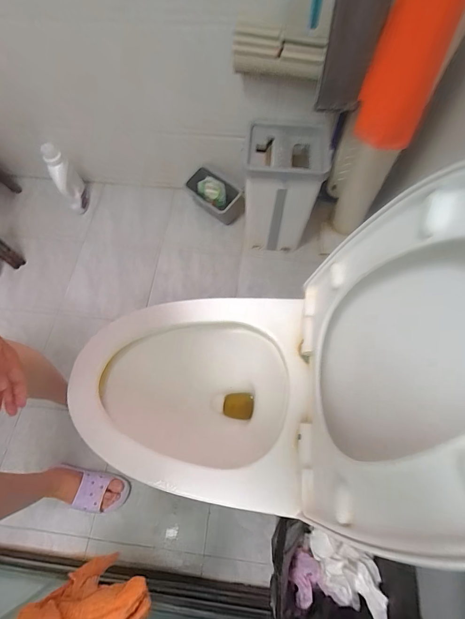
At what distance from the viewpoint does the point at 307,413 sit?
1.671 feet

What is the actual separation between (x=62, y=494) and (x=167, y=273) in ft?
2.380

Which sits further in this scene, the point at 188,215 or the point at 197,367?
the point at 188,215

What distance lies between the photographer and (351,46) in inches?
27.37

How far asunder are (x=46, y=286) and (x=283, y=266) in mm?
847

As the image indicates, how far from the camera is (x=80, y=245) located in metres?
1.154

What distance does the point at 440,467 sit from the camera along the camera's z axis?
0.238 metres

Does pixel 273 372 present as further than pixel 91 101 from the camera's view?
No

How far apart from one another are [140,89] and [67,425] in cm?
106.7

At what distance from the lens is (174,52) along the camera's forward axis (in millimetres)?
830

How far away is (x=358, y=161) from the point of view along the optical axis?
1004 millimetres

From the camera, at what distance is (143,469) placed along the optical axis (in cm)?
50.0

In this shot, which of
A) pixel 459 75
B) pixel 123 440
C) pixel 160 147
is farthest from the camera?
pixel 160 147

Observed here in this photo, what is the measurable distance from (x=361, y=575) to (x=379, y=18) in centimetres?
113.9

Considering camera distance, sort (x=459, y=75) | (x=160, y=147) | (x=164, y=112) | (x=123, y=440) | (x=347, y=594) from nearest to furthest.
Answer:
(x=123, y=440)
(x=347, y=594)
(x=459, y=75)
(x=164, y=112)
(x=160, y=147)

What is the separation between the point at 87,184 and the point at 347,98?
985 mm

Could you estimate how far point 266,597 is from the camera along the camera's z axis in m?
0.696

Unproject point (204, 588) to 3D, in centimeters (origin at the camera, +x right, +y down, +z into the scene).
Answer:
(-6.5, 64.9, 71.2)

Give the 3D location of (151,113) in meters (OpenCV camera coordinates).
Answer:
(-0.274, -0.664, 1.040)

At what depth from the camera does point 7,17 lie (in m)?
1.027

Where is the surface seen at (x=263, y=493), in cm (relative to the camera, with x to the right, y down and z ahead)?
(4.8, 28.1, 47.0)

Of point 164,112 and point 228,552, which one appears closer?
point 228,552

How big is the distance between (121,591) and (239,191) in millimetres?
1079
